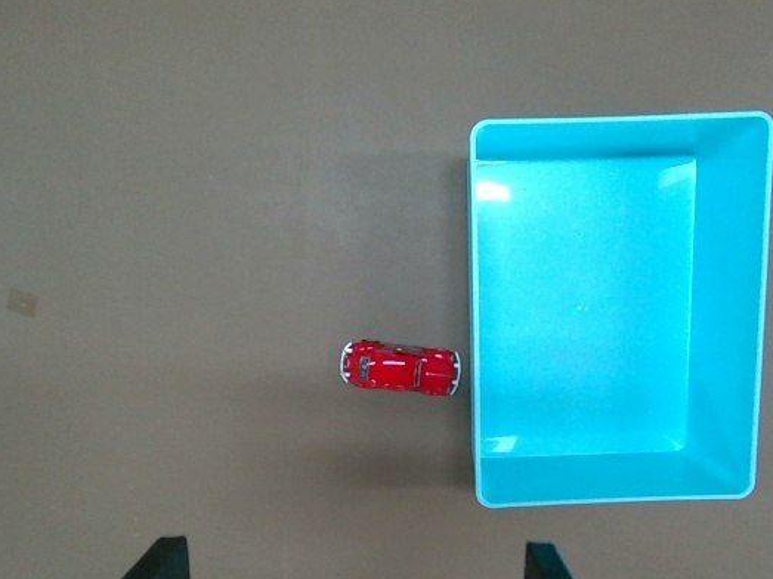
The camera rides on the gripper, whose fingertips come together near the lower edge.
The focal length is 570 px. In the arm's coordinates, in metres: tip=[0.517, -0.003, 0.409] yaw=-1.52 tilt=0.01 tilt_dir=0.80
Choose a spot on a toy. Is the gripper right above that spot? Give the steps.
Toy: at (399, 368)
Spot straight below the gripper: (388, 370)
Offset right in the picture ≈ 0.011 m
Offset up in the picture ≈ 0.001 m
Picture right, in the arm's axes = (cos(yaw), sin(yaw)) = (cos(-1.52), sin(-1.52)) = (0.051, -0.999)
Picture up, in the arm's axes = (-sin(yaw), cos(yaw)) = (0.999, 0.051)
Move = offset right × picture right + offset up × picture up = 0.011 × (0.051, -0.999) + 0.001 × (0.999, 0.051) = (0.002, -0.011) m
New position = tip + move = (0.517, -0.003) + (0.002, -0.011) = (0.519, -0.014) m
Distance to move = √(0.002² + (-0.011)²) = 0.011 m
Lined up (within 0.02 m)? 0.011 < 0.02, so yes
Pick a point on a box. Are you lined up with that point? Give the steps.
Box: at (617, 495)
Spot straight below the gripper: (388, 370)
Offset right in the picture ≈ 0.199 m
Offset up in the picture ≈ -0.107 m
Picture right, in the arm's axes = (cos(yaw), sin(yaw)) = (cos(-1.52), sin(-1.52)) = (0.051, -0.999)
Picture up, in the arm's axes = (-sin(yaw), cos(yaw)) = (0.999, 0.051)
Move = offset right × picture right + offset up × picture up = 0.199 × (0.051, -0.999) + (-0.107) × (0.999, 0.051) = (-0.097, -0.204) m
New position = tip + move = (0.517, -0.003) + (-0.097, -0.204) = (0.420, -0.207) m
Distance to move = √((-0.097)² + (-0.204)²) = 0.226 m
Lined up (within 0.02 m)? 0.226 ≥ 0.02, so no
